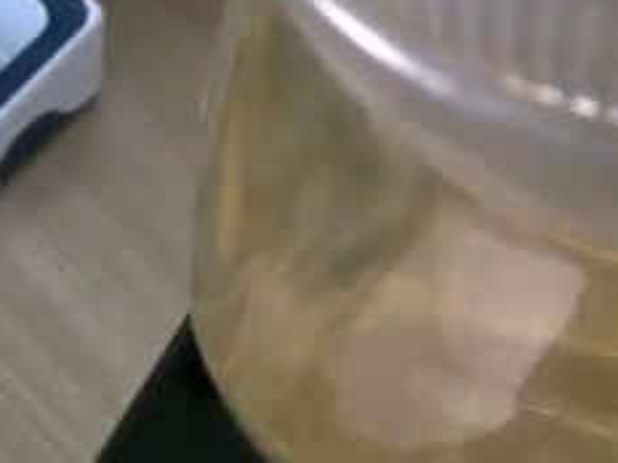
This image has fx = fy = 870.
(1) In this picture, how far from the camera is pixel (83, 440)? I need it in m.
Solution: 0.393 m.
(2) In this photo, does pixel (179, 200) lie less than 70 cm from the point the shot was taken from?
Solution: Yep.
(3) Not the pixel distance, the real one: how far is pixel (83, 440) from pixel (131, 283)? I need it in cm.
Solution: 7.1 cm.
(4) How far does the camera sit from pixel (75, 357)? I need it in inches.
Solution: 15.9 in.
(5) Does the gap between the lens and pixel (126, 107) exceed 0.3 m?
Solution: Yep.
